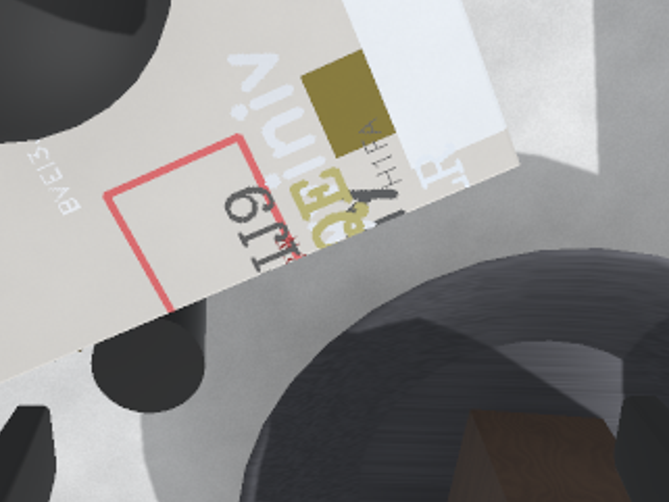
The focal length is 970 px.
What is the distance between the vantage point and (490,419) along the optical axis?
1.039 feet

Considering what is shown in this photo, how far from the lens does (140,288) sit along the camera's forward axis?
0.217m

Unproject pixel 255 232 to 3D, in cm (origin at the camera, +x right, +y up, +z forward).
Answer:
(-1.8, 0.4, 21.4)

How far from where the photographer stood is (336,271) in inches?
11.74

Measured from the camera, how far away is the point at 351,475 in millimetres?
326

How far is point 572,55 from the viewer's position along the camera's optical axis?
27.7 cm

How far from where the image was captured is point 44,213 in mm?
207

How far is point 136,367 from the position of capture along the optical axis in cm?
25.8

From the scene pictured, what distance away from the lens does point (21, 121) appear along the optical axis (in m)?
0.149

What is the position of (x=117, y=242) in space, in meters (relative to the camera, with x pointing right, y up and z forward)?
(-0.048, 0.002, 0.212)
